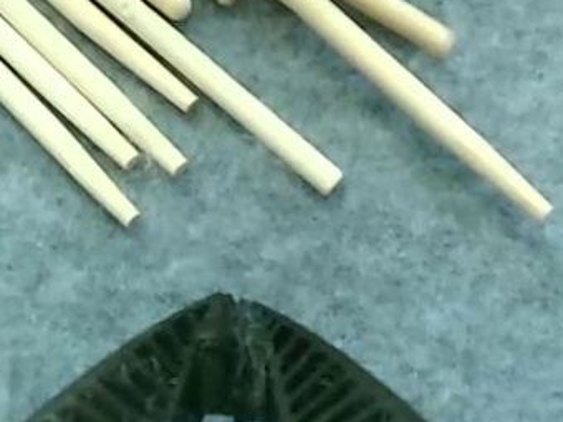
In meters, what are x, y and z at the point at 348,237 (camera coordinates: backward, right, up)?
(-0.141, 0.013, -0.005)

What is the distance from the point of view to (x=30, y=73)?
14.6 centimetres

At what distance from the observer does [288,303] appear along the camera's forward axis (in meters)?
0.141

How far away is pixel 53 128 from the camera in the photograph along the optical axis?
0.472 feet

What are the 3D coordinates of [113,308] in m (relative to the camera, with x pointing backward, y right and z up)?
(-0.143, -0.032, -0.018)

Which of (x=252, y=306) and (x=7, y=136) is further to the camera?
(x=7, y=136)

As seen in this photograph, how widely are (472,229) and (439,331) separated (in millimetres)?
20

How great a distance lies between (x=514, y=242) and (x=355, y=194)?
31mm

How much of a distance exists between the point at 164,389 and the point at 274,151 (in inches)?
2.21

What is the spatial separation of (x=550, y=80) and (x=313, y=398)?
78 millimetres

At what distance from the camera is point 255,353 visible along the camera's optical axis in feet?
0.376

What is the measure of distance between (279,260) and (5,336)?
0.054m

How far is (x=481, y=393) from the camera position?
0.136 m

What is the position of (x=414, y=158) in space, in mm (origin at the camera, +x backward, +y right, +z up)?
(-142, 25, 10)

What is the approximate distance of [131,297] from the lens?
0.143m

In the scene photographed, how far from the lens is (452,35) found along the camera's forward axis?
144 mm

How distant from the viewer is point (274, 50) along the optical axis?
146 mm

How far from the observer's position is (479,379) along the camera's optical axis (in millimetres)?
136

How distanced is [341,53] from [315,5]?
10mm
